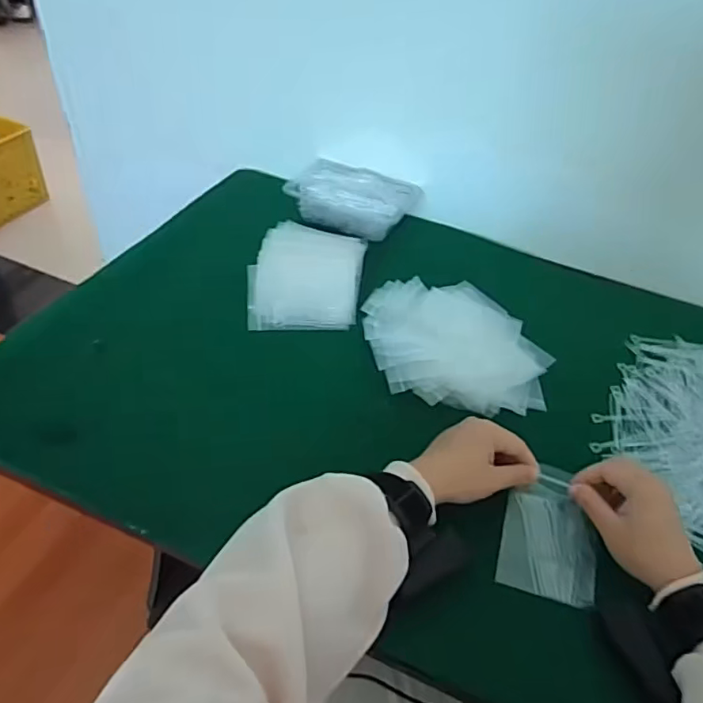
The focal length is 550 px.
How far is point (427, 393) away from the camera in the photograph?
588 mm

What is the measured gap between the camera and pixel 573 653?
438 mm

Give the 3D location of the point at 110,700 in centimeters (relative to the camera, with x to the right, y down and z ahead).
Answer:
(-14.2, 20.5, 32.6)

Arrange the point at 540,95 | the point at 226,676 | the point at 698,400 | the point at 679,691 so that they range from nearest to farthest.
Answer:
the point at 226,676
the point at 679,691
the point at 698,400
the point at 540,95

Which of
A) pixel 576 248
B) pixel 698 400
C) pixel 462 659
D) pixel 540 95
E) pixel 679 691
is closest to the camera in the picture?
pixel 679 691

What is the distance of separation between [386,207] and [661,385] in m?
0.421

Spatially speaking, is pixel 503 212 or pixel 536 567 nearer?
pixel 536 567

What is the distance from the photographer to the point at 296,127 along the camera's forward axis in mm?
939

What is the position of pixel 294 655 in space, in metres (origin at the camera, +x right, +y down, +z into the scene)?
(-0.037, 0.197, 0.361)

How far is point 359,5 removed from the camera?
33.21 inches

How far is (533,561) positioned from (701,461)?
22.2 cm

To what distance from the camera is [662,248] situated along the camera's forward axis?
83.7 centimetres

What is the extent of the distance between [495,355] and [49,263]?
2.214m

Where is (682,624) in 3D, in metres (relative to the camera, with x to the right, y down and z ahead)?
(0.242, 0.200, 0.407)

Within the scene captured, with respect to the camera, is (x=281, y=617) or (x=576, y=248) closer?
(x=281, y=617)

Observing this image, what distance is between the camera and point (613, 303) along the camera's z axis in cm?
81.1

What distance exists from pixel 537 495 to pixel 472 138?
0.577 m

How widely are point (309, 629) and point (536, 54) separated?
775mm

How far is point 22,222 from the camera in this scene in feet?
6.898

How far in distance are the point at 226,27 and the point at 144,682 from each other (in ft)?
2.999

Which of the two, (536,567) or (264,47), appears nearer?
(536,567)

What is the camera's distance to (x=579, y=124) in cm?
77.2

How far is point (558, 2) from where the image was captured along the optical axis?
73.5 centimetres
